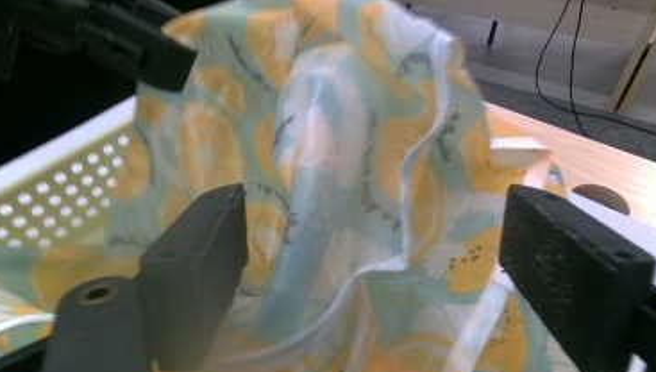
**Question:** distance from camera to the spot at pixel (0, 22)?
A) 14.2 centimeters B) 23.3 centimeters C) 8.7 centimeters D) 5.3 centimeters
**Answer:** A

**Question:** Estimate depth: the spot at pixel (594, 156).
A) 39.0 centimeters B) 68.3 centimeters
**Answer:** A

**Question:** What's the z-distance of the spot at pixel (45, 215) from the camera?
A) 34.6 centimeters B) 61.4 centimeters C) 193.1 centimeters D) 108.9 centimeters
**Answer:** A

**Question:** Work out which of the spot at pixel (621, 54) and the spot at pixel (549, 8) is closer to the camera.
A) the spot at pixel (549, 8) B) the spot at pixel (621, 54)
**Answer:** A

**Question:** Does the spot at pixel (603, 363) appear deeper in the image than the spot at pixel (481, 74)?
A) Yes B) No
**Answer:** B

